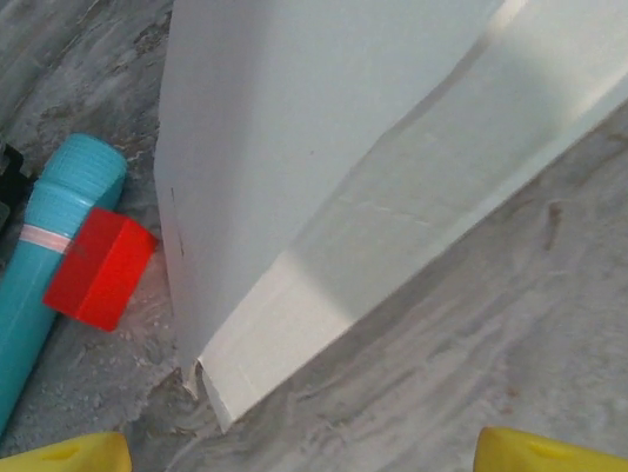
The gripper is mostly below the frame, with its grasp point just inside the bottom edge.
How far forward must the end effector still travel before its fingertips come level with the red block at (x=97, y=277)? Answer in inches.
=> About 5.8 in.
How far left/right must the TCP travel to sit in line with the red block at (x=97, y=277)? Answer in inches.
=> 4.1 in left, roughly.
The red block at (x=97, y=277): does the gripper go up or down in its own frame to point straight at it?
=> It's down.
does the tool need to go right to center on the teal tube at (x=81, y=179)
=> No.
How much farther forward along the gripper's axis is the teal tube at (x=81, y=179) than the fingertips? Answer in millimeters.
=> 186 mm in the pointing direction.
